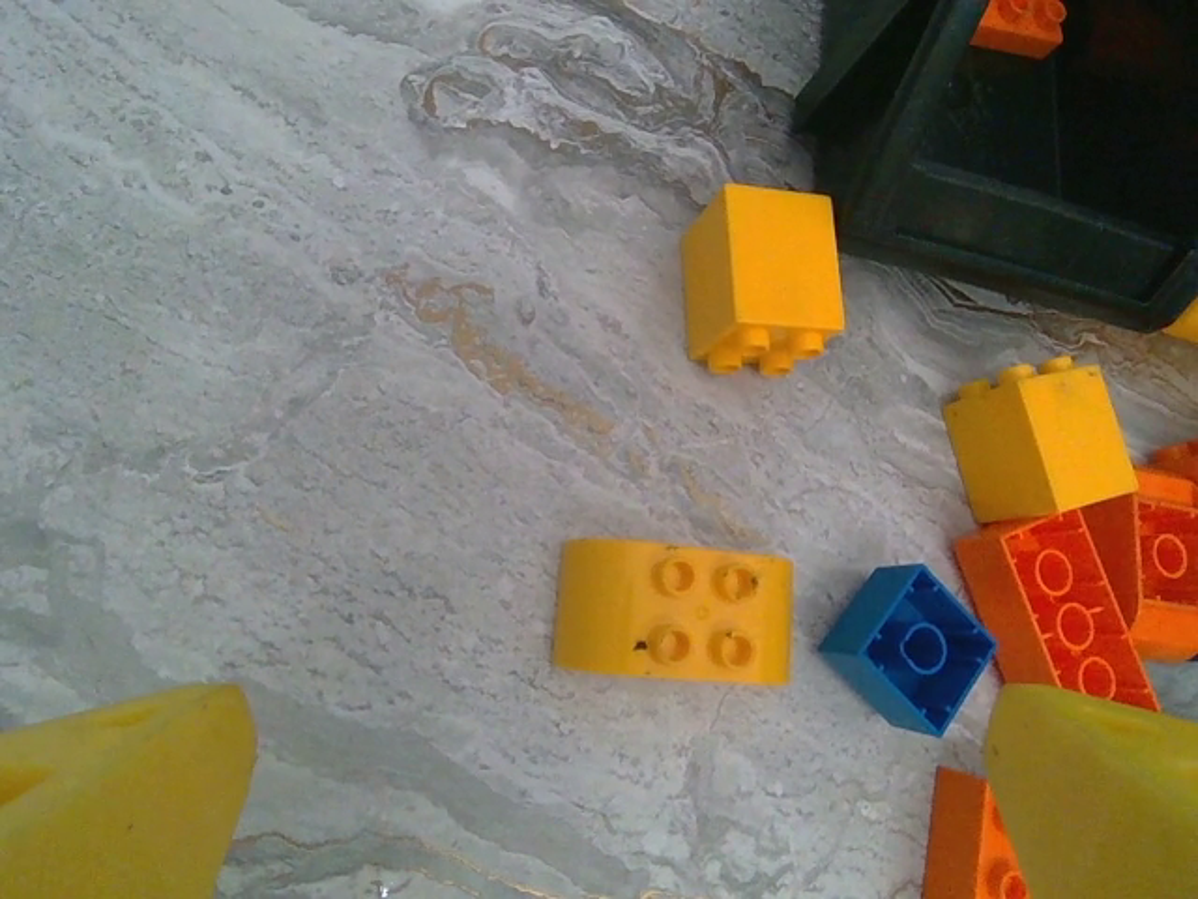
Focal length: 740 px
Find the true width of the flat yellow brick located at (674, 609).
~31 millimeters.
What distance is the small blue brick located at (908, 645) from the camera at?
~198 millimeters.
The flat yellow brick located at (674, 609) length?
~60 millimeters.
